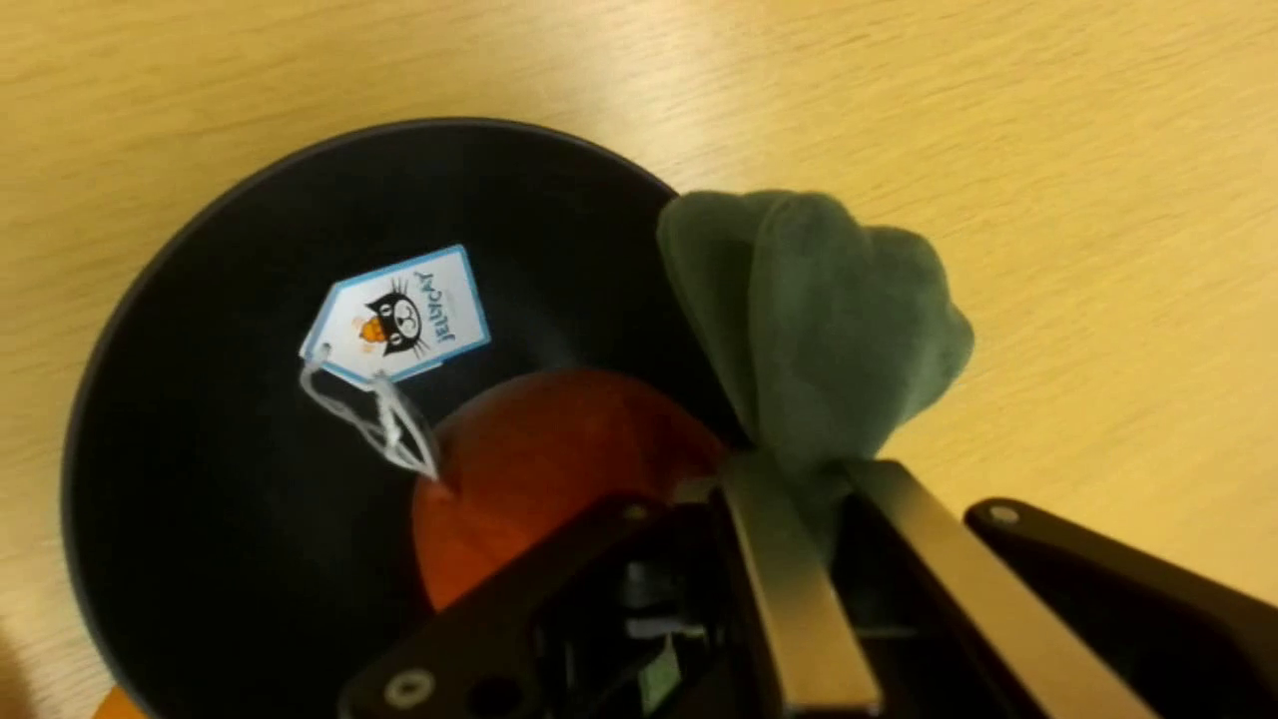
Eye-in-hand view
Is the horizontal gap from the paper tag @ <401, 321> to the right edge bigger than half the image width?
Yes.
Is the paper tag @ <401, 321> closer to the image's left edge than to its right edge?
Yes.
